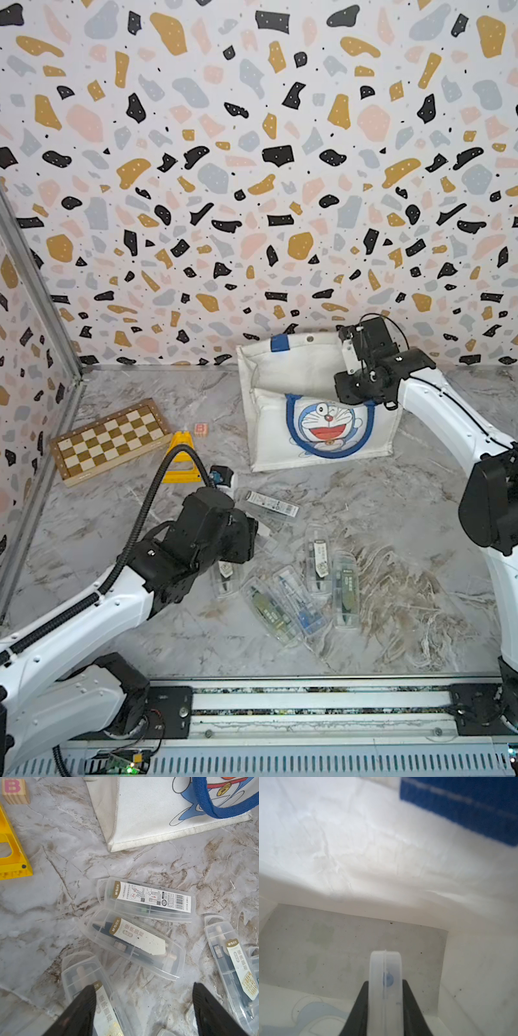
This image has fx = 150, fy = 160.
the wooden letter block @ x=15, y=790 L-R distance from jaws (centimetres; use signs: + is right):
-19.1
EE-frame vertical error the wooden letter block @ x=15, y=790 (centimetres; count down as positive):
-12.8
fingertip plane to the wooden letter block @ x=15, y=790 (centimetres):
20.8
